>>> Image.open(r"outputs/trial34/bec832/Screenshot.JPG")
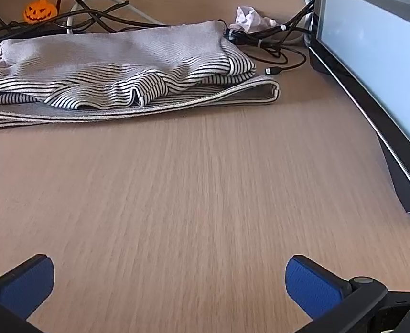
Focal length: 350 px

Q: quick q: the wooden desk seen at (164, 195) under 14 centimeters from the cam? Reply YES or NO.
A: NO
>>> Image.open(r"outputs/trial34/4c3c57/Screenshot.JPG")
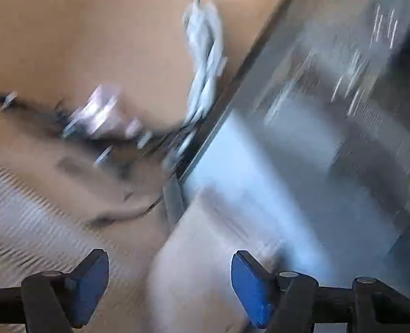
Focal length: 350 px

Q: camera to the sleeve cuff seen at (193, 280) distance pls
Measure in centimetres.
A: 22.0
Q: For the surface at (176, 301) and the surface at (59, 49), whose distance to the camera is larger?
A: surface at (59, 49)
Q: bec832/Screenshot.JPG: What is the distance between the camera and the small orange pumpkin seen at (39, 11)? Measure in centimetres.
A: 50.2
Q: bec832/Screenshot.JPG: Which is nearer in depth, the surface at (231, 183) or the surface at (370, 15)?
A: surface at (231, 183)
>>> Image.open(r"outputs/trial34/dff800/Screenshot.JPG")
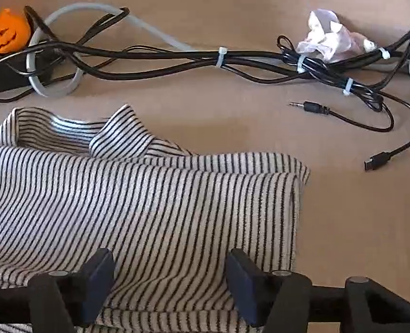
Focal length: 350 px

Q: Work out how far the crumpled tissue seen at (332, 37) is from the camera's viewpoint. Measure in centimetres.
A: 29.3
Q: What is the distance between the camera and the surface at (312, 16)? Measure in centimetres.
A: 31.5
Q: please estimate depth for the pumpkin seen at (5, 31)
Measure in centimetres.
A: 32.4
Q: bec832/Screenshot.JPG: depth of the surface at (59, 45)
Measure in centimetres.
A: 39.1
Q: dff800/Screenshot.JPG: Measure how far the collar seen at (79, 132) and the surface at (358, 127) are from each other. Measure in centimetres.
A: 21.9
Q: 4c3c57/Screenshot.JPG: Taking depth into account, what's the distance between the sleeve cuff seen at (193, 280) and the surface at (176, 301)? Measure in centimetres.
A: 1.9
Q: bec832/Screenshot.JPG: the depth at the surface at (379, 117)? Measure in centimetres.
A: 29.4
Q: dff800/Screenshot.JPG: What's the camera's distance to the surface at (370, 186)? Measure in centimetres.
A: 23.2
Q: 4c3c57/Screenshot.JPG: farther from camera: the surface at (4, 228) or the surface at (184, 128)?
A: surface at (184, 128)
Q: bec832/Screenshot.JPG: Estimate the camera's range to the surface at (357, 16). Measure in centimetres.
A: 34.7
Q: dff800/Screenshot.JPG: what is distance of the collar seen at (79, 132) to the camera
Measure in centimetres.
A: 24.3
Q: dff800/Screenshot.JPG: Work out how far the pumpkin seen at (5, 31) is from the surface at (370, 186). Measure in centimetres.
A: 37.6
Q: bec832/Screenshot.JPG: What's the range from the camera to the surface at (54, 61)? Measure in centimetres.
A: 35.7
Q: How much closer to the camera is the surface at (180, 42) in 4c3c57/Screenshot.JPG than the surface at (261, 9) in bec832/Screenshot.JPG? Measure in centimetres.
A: 15.6
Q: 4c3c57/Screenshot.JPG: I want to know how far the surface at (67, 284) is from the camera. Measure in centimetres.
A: 9.3
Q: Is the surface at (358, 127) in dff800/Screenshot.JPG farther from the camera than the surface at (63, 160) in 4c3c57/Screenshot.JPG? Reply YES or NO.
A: NO
